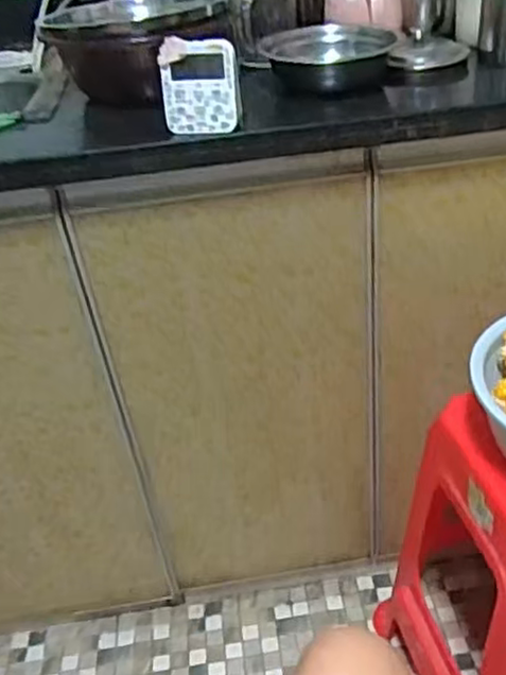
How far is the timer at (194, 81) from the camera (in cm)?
70.4
